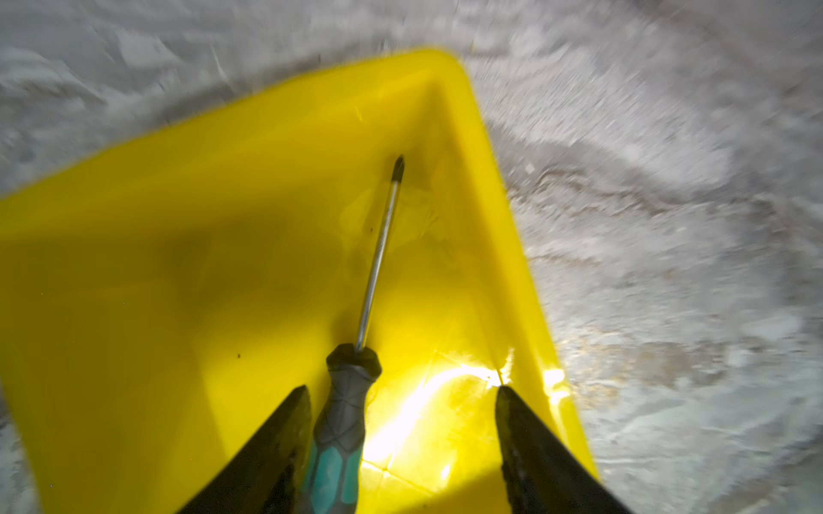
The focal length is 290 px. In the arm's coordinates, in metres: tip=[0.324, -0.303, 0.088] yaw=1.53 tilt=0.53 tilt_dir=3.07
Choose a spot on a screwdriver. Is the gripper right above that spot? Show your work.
Screwdriver: at (335, 454)
Spot straight below the gripper: (402, 350)
Gap right in the image ~ -0.030 m
Gap up in the image ~ -0.031 m
Image right, in the arm's axes = (cos(yaw), sin(yaw)) = (cos(1.53), sin(1.53)) = (0.041, 0.999)
Image up, in the arm's axes = (-sin(yaw), cos(yaw)) = (-0.999, 0.041)
Move = gap right * image right + gap up * image up = -0.030 * (0.041, 0.999) + (-0.031) * (-0.999, 0.041) = (0.030, -0.031) m
New position = tip + move = (0.324, -0.303) + (0.030, -0.031) = (0.354, -0.334) m
Distance to move = sqrt(0.030**2 + (-0.031)**2) = 0.043 m
Lined up (within 0.02 m)? 0.043 >= 0.02, so no
